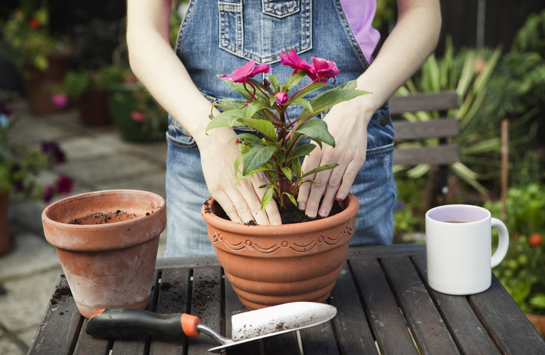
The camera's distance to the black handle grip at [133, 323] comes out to 96 centimeters.
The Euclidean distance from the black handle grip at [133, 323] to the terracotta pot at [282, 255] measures 18 centimeters.
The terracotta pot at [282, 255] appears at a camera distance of 96 centimeters.
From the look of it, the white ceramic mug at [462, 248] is 104 centimeters from the camera.
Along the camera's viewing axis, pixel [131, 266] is 100 centimeters out.
